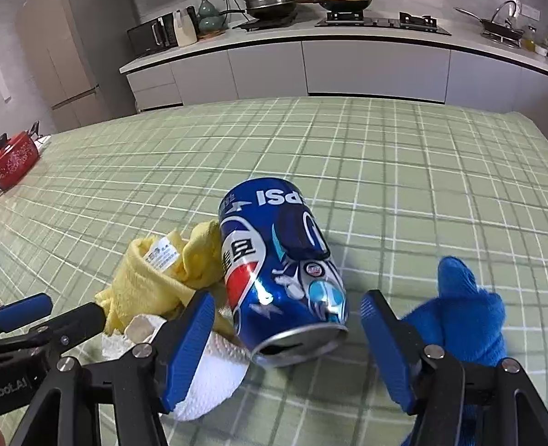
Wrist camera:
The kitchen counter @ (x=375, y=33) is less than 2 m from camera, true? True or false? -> true
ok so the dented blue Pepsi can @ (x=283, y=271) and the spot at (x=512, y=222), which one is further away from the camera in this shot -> spot at (x=512, y=222)
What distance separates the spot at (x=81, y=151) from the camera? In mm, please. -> 456
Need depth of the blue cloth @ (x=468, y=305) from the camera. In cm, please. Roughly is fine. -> 10
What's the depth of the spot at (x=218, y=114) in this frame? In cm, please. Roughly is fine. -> 41
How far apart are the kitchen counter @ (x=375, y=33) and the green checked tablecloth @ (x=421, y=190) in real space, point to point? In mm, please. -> 1262
